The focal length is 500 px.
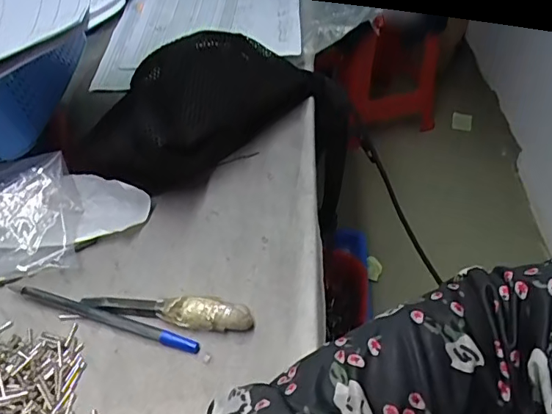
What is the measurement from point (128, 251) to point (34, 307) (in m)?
0.072

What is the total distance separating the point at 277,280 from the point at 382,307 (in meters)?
0.935

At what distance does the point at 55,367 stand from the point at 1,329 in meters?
0.058

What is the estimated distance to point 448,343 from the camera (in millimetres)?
244

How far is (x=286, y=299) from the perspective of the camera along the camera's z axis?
33.3cm

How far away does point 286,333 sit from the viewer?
315mm

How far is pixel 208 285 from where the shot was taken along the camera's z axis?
1.130 ft

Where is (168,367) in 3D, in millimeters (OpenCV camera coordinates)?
(-65, 97, 300)

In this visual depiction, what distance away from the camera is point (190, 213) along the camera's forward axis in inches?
15.34

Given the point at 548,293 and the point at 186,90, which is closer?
the point at 548,293

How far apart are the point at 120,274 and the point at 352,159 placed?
0.556 meters

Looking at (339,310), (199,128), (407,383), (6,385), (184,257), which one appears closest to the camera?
(407,383)

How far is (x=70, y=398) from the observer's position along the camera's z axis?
0.941 feet

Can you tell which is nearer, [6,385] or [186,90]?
[6,385]

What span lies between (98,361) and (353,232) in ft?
2.843

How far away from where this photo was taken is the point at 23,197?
14.39 inches

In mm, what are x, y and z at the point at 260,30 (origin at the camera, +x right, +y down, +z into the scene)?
(-18, -211, 591)

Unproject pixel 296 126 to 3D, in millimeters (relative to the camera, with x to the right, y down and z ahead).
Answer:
(19, -77, 474)

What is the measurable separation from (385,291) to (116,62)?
84.1 cm

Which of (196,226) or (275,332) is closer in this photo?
(275,332)

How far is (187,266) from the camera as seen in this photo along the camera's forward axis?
1.164 ft

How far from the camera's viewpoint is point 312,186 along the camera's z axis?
0.414 m

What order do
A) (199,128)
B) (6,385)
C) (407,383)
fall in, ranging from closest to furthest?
(407,383), (6,385), (199,128)
